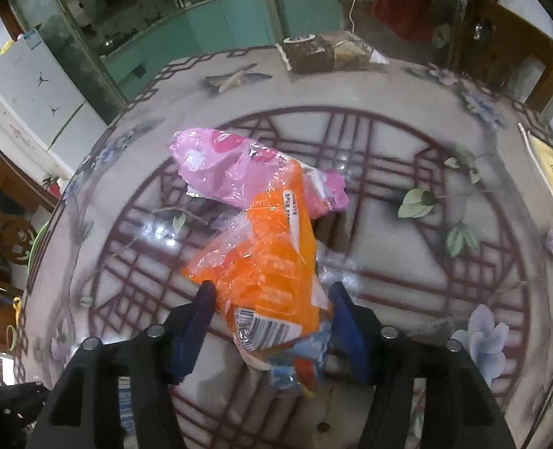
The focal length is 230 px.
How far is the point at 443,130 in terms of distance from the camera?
198 millimetres

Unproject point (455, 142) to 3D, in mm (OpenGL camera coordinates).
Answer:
(196, 91, -189)

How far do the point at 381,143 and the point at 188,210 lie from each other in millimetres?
196

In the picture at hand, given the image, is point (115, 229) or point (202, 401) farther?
point (115, 229)

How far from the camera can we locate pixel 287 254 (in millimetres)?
107

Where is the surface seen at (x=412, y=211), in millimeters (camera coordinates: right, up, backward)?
(110, 11, -166)

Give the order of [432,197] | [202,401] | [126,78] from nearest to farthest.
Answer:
[202,401] < [432,197] < [126,78]

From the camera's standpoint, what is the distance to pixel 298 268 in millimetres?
104

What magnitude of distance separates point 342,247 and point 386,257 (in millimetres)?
35

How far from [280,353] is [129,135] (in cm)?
37.9

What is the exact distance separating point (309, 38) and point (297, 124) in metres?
0.20

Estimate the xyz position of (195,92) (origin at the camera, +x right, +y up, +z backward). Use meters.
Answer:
(-0.130, 0.215, -0.319)

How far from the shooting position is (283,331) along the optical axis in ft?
0.30

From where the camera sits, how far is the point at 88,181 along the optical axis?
0.928ft

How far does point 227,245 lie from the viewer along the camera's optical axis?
0.414ft

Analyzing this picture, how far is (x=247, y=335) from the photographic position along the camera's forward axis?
91 mm

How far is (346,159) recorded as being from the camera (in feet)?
0.66

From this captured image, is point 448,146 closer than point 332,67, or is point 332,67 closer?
point 448,146

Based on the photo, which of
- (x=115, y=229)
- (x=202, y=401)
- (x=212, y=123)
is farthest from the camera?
(x=212, y=123)

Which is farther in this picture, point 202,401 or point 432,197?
point 432,197

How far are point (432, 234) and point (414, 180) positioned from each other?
0.05 meters

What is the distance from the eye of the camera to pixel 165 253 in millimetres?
192

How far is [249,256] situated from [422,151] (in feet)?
0.65
